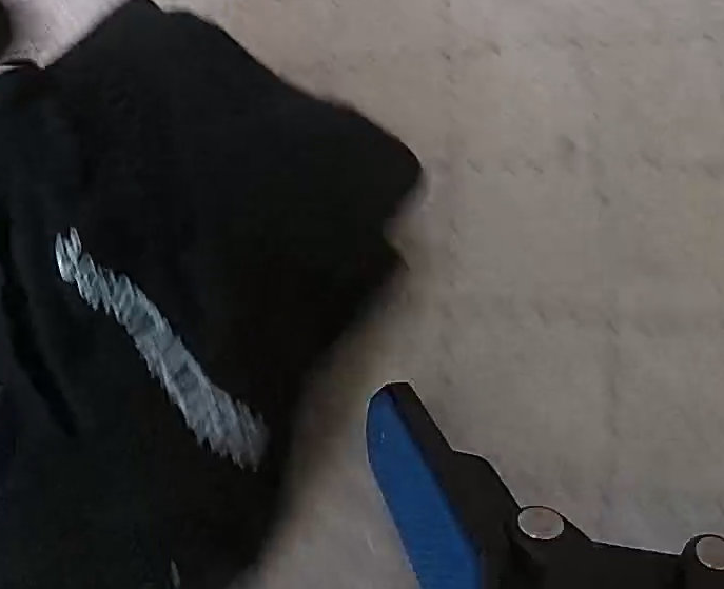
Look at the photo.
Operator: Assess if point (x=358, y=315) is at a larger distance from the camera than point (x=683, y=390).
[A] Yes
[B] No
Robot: A
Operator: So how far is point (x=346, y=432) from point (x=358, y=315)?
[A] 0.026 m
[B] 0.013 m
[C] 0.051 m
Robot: A
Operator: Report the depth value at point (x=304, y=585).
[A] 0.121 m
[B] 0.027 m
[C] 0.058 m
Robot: A
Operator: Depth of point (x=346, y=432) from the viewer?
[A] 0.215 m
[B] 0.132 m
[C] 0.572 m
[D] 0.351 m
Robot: B
